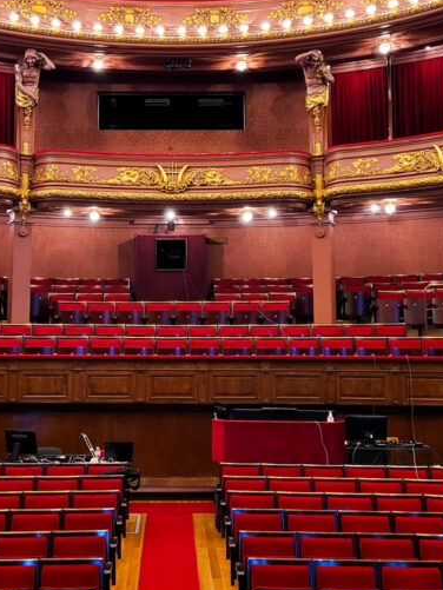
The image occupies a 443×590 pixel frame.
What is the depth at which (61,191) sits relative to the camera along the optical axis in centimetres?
1333

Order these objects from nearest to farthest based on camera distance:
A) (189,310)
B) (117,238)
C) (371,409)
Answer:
(371,409), (189,310), (117,238)

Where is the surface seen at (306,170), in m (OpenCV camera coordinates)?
(1.46, -2.15, 13.77)

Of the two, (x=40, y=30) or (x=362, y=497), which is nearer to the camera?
(x=362, y=497)

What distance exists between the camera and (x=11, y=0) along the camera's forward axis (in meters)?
13.0

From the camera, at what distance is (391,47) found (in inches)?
536

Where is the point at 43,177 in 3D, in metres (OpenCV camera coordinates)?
(-3.02, -1.99, 13.37)

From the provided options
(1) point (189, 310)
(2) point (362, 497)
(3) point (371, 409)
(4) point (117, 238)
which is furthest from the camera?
(4) point (117, 238)

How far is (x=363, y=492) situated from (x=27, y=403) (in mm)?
4012

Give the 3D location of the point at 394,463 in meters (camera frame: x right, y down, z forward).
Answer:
(1.63, 1.57, 8.08)

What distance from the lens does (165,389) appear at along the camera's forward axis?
845 centimetres

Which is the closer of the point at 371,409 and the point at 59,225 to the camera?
the point at 371,409

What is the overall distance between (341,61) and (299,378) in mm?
8053

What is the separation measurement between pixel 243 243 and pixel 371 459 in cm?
786

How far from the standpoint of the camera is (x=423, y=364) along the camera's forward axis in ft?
27.1

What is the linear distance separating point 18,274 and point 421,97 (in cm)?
760

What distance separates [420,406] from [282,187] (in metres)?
6.12

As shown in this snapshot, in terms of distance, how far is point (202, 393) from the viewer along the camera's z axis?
846 cm

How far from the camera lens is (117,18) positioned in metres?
13.6

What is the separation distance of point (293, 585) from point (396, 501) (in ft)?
4.86

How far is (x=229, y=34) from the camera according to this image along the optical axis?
1366 centimetres

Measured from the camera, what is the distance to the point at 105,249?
1485cm

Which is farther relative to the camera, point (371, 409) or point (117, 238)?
point (117, 238)
